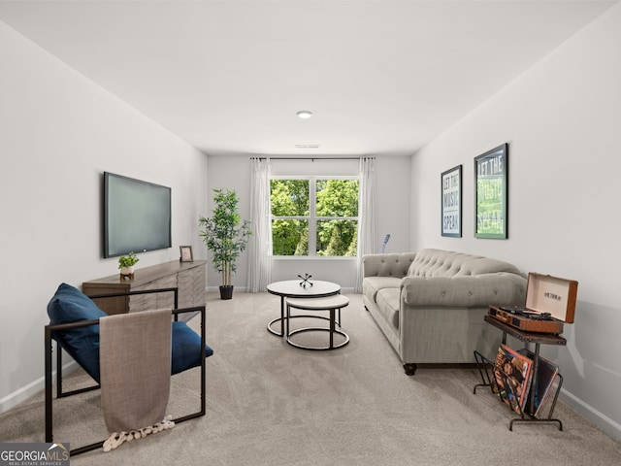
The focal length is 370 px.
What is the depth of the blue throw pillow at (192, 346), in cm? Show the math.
Edges: (177, 321), (177, 374)
Physical span ≈ 31.8 cm
Span in pixels = 374 − 321 = 53 px
Depth = focal length × physical span / span in pixels = 370 × 31.8 / 53 = 222.0 cm
